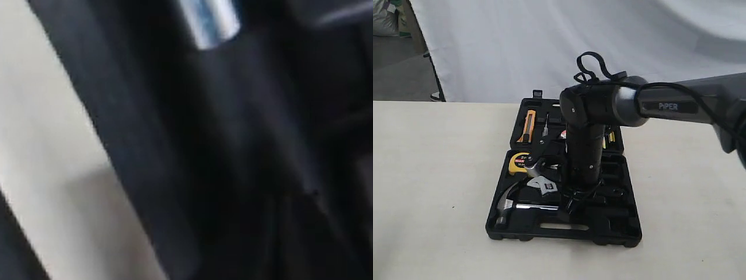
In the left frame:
Question: distance from camera to point <217, 233>? No need to be exact. Tell me briefly.
Answer: Depth: 5 inches.

Question: Please verify whether the lens is less than 6 inches from point <138, 2>.
Answer: yes

Question: What's the range from the camera to point <368, 268>? No need to be exact. Answer in a sentence.
Answer: That's 5 inches.

